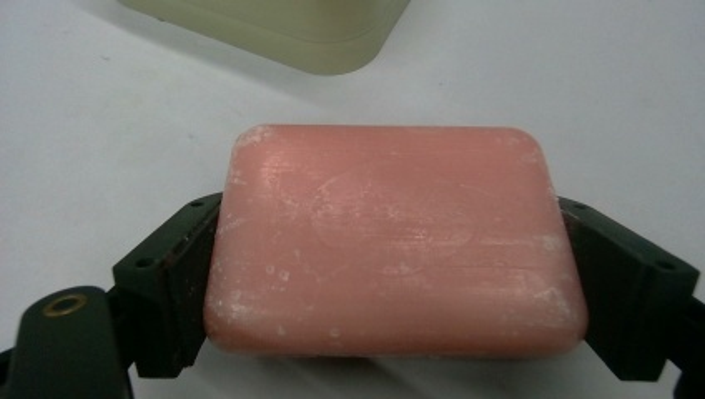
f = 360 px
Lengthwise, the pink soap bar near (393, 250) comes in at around 6.9 centimetres.
